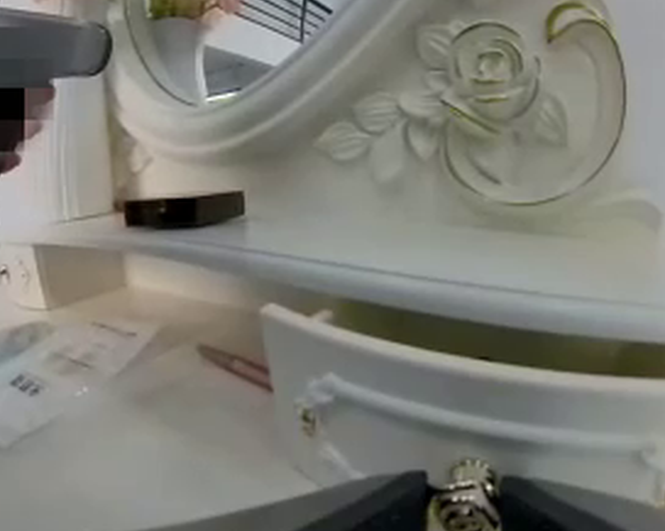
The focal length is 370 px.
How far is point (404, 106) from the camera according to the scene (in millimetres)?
243

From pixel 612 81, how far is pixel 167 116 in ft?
1.23

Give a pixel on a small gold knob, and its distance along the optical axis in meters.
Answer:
(470, 505), 0.086 meters

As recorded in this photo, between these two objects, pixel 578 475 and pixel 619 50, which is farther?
pixel 619 50

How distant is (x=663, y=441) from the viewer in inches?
2.71

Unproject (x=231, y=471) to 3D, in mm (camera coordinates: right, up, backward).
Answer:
(-51, -90, -161)

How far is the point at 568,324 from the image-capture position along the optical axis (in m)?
0.09

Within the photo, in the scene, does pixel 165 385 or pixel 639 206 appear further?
pixel 165 385

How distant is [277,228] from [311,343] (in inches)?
4.69

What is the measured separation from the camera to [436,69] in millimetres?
225

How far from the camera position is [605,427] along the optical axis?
0.255 feet

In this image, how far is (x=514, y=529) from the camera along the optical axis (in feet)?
0.24

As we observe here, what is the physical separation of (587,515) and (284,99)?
11.83 inches

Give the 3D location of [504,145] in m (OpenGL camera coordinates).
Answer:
(0.100, 0.076, -0.205)

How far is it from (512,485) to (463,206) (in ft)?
0.61

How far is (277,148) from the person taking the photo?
1.008ft

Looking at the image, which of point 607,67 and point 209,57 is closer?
point 607,67

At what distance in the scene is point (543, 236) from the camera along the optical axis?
202 mm
